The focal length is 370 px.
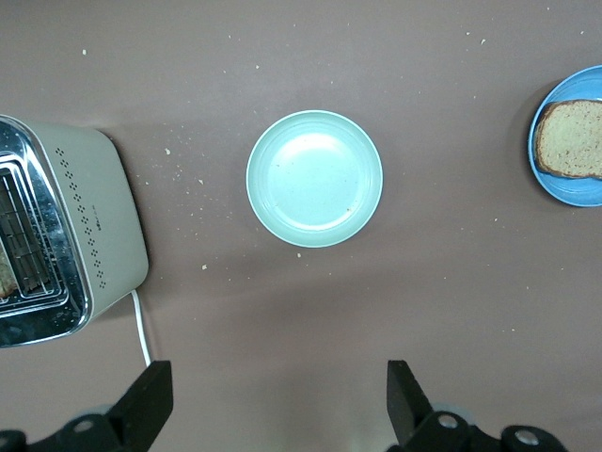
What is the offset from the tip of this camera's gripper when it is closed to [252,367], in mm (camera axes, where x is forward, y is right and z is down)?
(450, -77, 170)

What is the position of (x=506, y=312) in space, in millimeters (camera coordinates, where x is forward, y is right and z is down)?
(596, 334, 136)

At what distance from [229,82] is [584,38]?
0.512 meters

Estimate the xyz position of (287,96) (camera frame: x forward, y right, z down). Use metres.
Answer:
(0.531, -0.024, -0.194)

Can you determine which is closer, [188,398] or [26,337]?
[26,337]

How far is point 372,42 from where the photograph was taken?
517mm

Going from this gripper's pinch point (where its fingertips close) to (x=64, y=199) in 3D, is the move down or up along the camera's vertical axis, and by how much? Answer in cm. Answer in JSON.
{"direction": "up", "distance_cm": 9.5}

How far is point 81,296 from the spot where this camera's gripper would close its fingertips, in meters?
0.337

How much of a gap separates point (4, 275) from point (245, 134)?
13.37 inches

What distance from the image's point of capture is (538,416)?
63.4 centimetres

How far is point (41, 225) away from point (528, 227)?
2.156 feet

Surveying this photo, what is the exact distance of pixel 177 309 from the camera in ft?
1.945

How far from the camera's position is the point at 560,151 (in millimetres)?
520

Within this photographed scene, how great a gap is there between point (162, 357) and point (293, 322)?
0.757 feet

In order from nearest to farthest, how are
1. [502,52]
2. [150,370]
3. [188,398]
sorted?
1. [150,370]
2. [502,52]
3. [188,398]

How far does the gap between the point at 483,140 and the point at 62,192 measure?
0.561m

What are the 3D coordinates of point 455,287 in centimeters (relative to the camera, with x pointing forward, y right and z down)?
(58.8, 24.5, 9.4)

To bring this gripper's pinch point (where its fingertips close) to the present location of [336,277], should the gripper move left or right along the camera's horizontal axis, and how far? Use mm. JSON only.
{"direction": "right", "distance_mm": 62}

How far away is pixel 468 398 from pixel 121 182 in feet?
2.180

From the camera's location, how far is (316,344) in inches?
23.84

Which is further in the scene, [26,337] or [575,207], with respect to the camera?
[575,207]

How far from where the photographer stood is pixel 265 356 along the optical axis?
0.610m

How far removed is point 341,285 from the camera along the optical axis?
1.924ft

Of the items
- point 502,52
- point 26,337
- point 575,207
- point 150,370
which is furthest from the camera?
point 575,207

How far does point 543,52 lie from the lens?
1.707 feet

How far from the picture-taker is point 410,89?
530mm

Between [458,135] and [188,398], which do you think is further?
[188,398]
